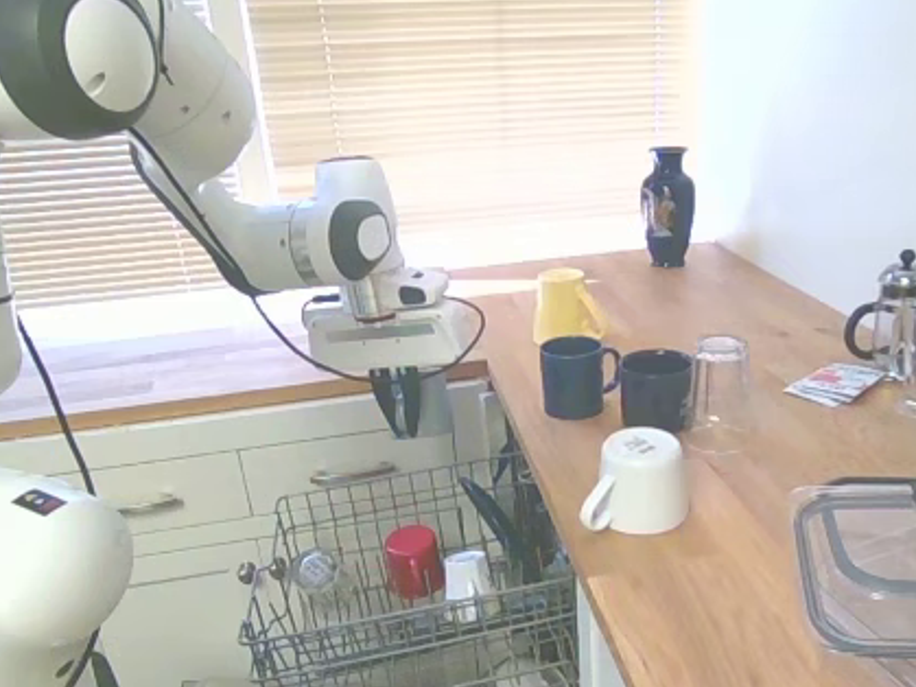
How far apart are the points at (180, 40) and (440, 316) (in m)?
0.437
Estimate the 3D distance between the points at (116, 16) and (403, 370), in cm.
58.8
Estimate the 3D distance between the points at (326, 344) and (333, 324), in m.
0.029
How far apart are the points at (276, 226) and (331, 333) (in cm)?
19.3
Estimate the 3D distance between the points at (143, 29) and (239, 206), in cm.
38.0
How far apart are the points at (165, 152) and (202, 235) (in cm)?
17.7
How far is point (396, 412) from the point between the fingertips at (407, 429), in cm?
3.0
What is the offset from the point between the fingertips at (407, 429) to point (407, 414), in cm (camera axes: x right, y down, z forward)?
0.3, -2.1, -2.2
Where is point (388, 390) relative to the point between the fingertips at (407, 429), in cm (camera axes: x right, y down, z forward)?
-2.0, -5.1, -3.0
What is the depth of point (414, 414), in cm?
110.0
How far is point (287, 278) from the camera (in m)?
0.923
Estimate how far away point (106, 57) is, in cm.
52.2
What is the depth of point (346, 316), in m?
1.049
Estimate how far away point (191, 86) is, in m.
0.665
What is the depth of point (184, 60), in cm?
65.3
